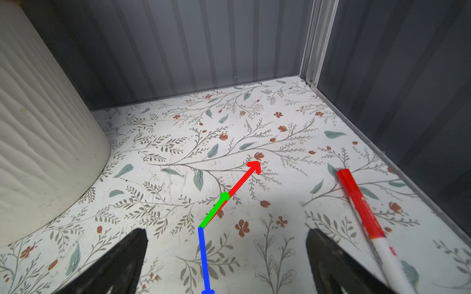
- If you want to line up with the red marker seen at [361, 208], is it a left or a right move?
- Right.
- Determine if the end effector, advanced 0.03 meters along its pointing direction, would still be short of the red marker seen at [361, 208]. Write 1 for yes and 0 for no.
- 1
